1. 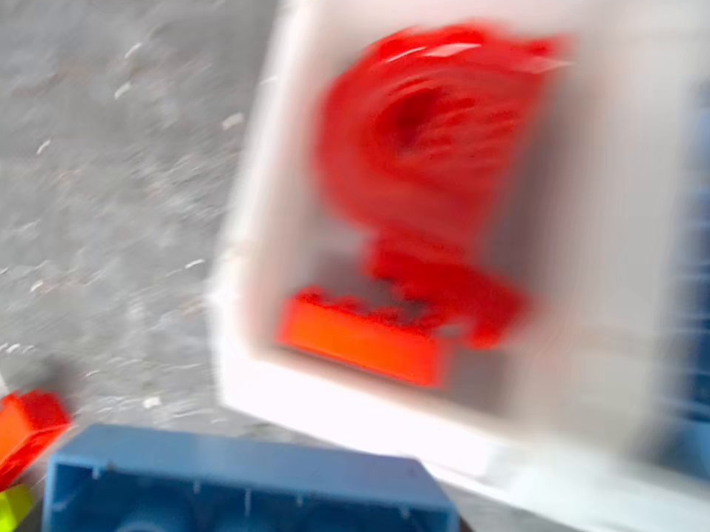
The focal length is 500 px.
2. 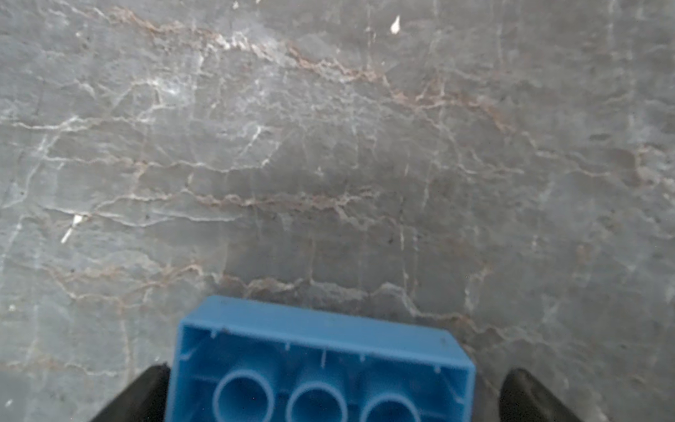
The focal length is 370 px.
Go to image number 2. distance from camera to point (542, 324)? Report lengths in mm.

105

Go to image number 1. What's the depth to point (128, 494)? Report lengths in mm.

69

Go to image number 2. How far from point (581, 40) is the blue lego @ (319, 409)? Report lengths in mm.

115

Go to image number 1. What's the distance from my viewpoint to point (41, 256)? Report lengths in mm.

254

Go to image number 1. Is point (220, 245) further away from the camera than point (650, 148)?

yes

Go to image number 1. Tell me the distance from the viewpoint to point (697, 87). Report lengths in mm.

169

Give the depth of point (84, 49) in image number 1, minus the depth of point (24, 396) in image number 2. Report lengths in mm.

162

